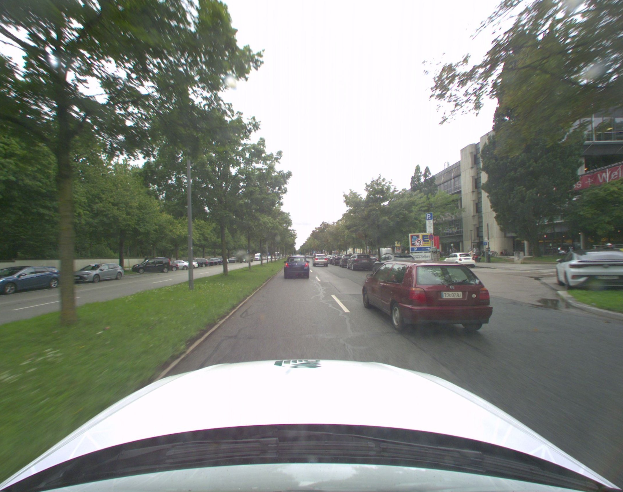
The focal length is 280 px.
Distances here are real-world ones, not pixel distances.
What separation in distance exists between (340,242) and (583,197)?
29.3 meters

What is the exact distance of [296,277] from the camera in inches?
738

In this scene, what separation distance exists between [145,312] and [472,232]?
187 feet

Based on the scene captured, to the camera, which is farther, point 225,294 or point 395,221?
point 395,221

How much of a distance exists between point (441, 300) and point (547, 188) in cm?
3195

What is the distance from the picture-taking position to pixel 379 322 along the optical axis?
250 inches

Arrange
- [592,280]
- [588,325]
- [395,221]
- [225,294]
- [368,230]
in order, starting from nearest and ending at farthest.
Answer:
[588,325] → [225,294] → [592,280] → [395,221] → [368,230]

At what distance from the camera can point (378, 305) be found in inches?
272

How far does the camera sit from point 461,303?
4697mm

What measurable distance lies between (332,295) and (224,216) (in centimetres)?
674

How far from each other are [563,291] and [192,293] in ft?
44.5

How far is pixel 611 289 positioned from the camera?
33.8ft

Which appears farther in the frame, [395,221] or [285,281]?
[395,221]

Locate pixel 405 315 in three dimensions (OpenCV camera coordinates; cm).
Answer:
(167, 126, 518)

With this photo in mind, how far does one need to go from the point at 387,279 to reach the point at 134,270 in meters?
33.3

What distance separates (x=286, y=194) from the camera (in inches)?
738

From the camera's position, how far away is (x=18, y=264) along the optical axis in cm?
2925

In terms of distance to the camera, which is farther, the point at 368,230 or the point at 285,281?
the point at 368,230

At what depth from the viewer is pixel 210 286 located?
38.8 ft

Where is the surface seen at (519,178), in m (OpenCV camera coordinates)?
(20.51, -6.54, 29.52)

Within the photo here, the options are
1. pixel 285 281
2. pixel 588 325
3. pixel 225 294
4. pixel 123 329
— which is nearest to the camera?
pixel 123 329

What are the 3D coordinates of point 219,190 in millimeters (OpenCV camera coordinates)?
(-4605, -2707, 13612)

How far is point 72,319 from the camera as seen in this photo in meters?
4.78
